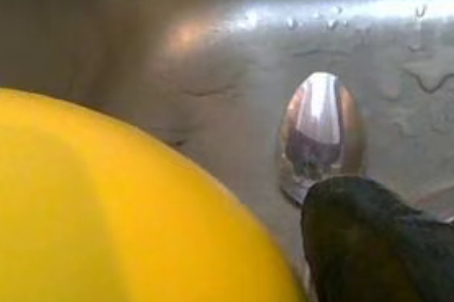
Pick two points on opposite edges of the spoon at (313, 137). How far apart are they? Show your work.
Physical span ≈ 3.7 cm
Edges: (280, 137), (363, 137)
Span in pixels = 363 − 280 = 83 px
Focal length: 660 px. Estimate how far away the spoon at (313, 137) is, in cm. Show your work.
Distance from the camera = focal length × physical span / span in pixels = 660 × 3.7 / 83 = 29.4 cm
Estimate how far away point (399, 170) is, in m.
0.29
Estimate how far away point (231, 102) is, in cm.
34.2
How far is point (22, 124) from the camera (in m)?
0.08
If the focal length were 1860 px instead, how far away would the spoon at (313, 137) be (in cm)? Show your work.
Distance from the camera = focal length × physical span / span in pixels = 1860 × 3.7 / 83 = 82.9 cm
